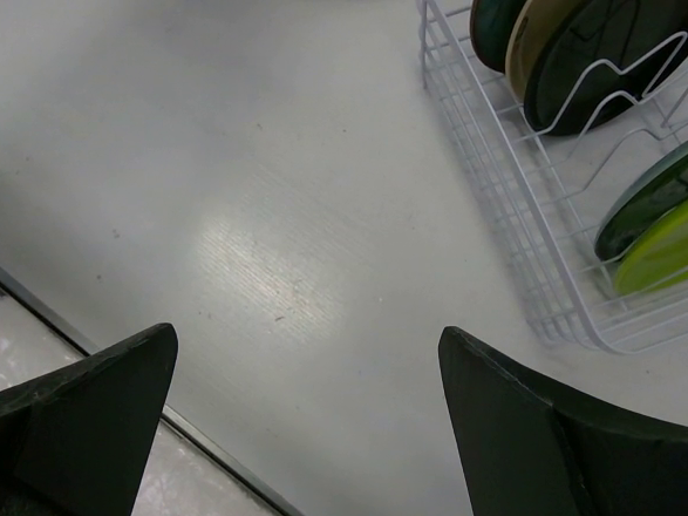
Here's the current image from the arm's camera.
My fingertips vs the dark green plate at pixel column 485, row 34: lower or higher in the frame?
lower
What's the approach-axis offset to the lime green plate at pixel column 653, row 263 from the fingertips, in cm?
about 12.3 centimetres
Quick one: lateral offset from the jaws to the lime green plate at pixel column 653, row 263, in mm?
225 millimetres right
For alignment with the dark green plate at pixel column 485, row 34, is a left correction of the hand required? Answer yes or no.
no
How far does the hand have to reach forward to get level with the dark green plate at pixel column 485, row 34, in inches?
about 10.8 inches
